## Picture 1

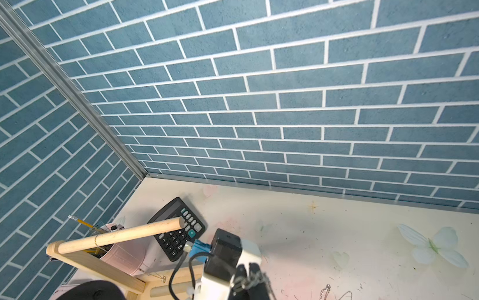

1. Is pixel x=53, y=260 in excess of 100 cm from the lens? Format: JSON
{"estimate": false}
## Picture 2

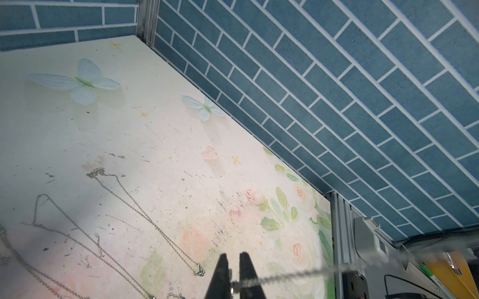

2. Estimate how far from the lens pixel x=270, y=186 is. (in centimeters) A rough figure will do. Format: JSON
{"estimate_cm": 41}
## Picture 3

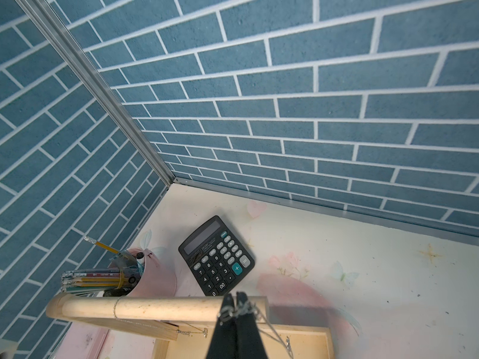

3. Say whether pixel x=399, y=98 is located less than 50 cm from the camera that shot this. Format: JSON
{"estimate": true}
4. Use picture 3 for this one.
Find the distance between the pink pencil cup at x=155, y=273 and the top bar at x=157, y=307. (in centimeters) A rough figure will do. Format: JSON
{"estimate_cm": 24}
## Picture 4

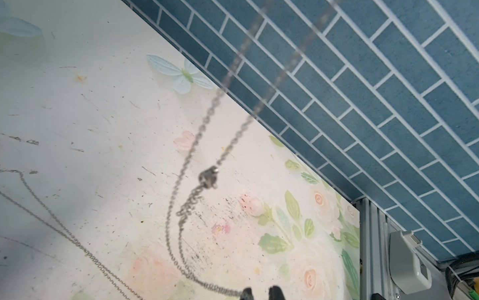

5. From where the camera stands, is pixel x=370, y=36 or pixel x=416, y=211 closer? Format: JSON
{"estimate": "pixel x=370, y=36"}
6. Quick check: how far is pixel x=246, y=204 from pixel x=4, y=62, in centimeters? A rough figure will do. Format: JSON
{"estimate_cm": 32}
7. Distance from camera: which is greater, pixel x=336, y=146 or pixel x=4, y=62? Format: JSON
{"estimate": "pixel x=336, y=146"}
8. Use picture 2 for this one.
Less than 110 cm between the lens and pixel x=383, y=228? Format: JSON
{"estimate": true}
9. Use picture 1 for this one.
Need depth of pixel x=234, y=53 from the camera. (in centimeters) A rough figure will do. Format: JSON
{"estimate_cm": 39}
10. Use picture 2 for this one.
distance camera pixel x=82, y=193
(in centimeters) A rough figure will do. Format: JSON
{"estimate_cm": 22}
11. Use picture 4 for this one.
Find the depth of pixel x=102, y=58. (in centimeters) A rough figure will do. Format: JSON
{"estimate_cm": 34}
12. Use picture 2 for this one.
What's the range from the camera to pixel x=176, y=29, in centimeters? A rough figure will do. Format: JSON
{"estimate_cm": 44}
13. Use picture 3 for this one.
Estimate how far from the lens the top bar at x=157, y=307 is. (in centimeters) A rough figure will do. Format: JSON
{"estimate_cm": 18}
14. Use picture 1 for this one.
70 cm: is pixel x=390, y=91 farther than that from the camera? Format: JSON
{"estimate": false}
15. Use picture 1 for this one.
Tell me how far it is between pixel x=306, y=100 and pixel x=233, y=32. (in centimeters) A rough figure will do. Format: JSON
{"estimate_cm": 19}
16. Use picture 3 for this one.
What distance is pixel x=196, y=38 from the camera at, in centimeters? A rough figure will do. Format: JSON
{"estimate_cm": 31}
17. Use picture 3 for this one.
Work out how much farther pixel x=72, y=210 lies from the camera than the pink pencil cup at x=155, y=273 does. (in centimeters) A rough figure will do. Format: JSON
{"estimate_cm": 9}
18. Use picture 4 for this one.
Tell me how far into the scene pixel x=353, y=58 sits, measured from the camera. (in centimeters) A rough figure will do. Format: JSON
{"estimate_cm": 37}
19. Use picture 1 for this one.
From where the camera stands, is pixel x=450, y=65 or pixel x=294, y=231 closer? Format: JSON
{"estimate": "pixel x=450, y=65"}
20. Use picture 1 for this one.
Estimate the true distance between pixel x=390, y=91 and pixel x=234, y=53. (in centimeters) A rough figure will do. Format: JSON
{"estimate_cm": 29}
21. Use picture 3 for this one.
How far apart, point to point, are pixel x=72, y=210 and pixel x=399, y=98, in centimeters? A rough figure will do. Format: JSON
{"estimate_cm": 66}
